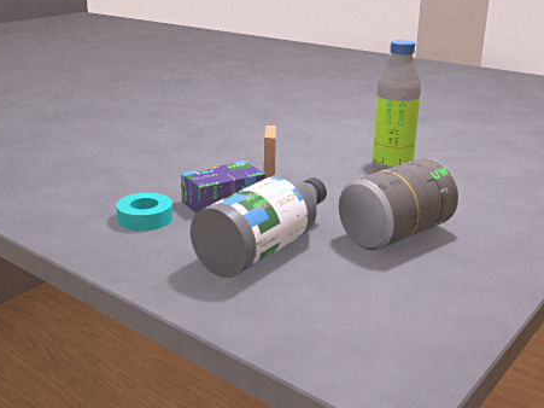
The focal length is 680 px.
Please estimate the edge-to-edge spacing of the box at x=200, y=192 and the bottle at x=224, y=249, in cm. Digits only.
5
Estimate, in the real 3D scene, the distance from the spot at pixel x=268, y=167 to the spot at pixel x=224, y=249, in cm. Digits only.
22
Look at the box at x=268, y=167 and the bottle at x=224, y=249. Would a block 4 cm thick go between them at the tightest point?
yep
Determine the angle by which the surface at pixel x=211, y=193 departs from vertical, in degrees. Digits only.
0
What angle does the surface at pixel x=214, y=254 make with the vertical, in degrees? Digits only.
0
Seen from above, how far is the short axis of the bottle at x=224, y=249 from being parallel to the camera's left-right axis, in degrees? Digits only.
36
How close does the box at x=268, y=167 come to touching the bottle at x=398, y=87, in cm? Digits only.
13
